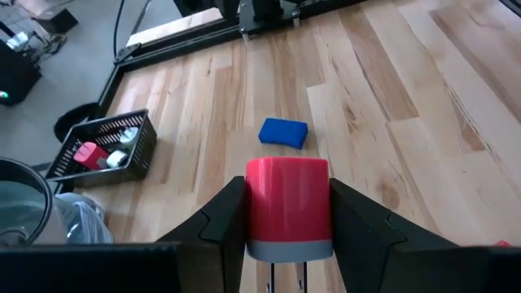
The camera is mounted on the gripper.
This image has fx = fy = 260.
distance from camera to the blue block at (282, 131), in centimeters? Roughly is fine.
Estimated at 36 cm.

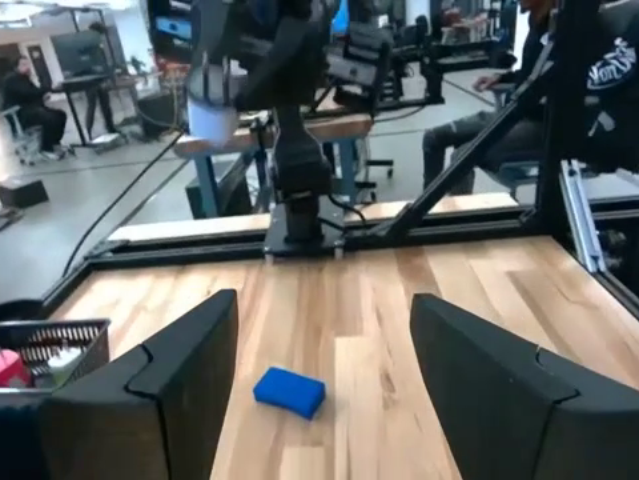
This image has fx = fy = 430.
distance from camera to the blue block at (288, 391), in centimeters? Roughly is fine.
Estimated at 40 cm.

